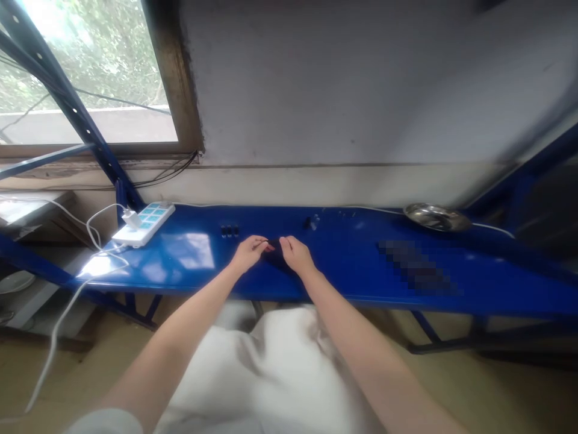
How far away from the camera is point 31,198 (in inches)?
16.69

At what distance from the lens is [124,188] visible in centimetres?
51.1

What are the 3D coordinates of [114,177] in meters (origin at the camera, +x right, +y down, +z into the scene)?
(-0.554, -0.174, 0.479)

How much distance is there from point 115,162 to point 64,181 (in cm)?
26.8

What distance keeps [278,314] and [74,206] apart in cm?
89.9

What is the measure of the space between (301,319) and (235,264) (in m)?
0.176

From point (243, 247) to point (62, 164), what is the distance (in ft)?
2.485

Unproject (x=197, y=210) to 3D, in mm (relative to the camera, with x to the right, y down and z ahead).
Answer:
(-319, -29, 613)

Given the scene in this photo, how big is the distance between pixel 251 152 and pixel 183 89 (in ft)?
0.830

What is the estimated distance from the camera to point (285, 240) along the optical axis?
0.442 meters

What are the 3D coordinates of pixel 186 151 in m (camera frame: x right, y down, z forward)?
(-0.300, -0.263, 0.508)

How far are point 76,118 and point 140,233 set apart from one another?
0.423 m

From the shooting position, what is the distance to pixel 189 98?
0.414 m

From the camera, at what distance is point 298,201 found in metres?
0.673

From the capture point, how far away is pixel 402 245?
582mm

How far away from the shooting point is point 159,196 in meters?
0.597

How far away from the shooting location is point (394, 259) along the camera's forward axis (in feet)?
1.899

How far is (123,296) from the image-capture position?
537 millimetres
